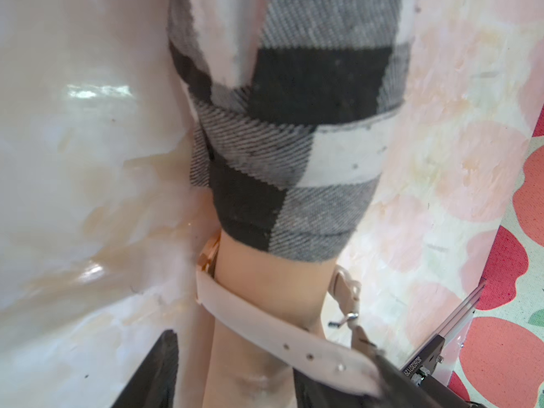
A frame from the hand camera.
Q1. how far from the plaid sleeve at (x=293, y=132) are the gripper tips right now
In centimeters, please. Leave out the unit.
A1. 7.3

